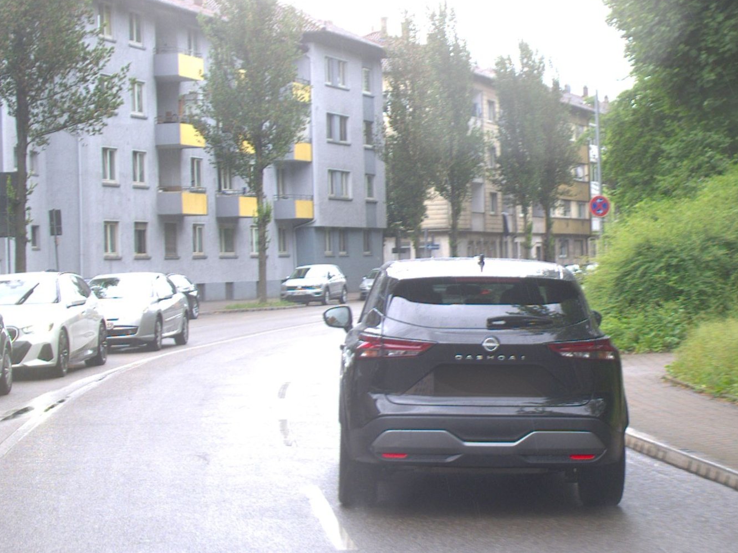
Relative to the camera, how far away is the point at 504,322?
10993mm

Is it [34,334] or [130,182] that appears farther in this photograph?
[130,182]

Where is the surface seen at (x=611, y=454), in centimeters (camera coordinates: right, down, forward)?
(140, 102, 1097)

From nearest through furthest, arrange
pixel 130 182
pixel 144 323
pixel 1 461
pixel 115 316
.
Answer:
pixel 1 461 → pixel 115 316 → pixel 144 323 → pixel 130 182

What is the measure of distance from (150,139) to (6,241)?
11607 millimetres

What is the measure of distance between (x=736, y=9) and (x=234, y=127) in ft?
102

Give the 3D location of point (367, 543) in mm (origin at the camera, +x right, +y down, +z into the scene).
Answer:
(-6, 1531, 10941)

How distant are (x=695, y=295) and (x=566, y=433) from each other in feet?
61.9

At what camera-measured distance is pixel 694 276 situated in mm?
29483

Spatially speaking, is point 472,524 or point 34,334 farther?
point 34,334

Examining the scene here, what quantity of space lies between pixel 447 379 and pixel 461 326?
12.5 inches

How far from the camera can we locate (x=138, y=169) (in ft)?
236

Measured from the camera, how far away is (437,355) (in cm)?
1107

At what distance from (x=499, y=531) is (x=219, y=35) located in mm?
69767

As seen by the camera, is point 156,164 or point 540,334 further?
point 156,164

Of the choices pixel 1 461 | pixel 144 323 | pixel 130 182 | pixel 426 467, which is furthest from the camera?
pixel 130 182

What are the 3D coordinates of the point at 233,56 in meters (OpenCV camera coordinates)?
(-5.00, -8.10, 70.26)

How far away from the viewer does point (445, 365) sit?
36.0ft

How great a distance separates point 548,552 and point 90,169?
60.2m

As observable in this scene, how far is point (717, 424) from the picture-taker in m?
17.3

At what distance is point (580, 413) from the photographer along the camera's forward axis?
36.3 ft

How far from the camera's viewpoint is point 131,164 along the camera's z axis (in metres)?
71.7

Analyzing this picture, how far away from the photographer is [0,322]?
71.8 feet
